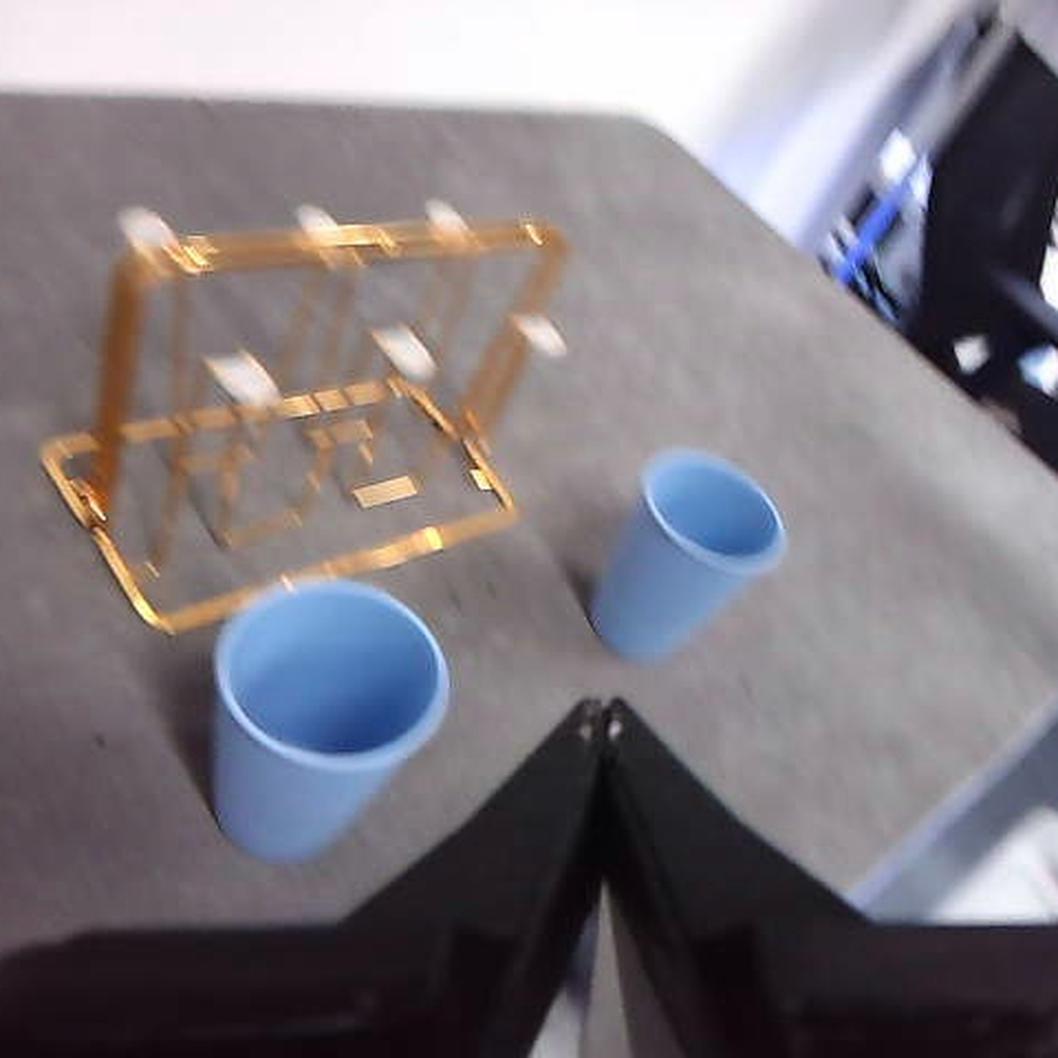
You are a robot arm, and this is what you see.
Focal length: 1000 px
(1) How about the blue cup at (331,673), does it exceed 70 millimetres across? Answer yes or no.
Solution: Yes
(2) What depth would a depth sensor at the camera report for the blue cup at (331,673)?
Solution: Around 427 millimetres
